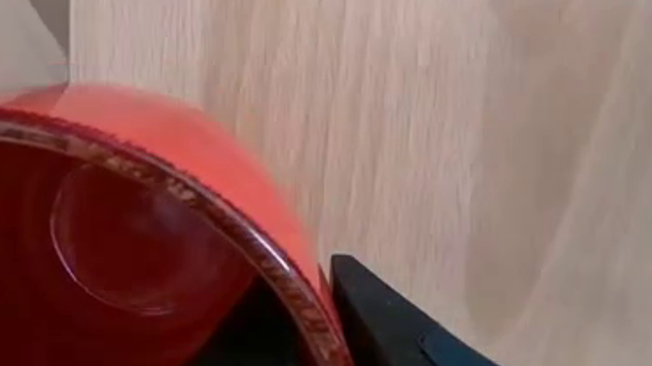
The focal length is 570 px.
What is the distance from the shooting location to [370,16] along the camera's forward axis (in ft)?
0.56

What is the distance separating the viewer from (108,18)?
163mm

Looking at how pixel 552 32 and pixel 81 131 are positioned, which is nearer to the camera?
pixel 81 131

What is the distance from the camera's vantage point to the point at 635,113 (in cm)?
18.3

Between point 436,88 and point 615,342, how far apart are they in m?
0.10

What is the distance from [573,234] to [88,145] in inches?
6.34

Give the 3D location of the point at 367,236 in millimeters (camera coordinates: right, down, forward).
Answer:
(12, 17, 180)

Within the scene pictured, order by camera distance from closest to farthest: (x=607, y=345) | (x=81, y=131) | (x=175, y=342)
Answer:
(x=81, y=131) → (x=175, y=342) → (x=607, y=345)

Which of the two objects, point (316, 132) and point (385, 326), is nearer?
point (385, 326)

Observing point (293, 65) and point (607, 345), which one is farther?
point (607, 345)

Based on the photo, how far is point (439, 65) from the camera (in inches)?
6.89

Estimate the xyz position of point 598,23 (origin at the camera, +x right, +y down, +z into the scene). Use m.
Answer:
(0.079, -0.047, 0.178)

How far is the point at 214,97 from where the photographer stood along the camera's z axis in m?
0.17

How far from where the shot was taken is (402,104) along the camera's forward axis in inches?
6.91

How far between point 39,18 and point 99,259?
11.2 cm

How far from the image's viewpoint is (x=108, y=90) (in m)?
0.16

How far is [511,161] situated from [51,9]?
0.556ft

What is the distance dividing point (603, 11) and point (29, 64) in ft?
0.64

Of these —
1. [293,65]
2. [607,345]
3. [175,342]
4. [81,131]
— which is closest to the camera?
[81,131]

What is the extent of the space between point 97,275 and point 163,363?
0.095 ft

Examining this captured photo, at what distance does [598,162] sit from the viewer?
7.24 inches

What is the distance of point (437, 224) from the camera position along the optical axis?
182mm

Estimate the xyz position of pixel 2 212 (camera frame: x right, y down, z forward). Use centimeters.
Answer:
(-7.6, 0.7, 12.7)
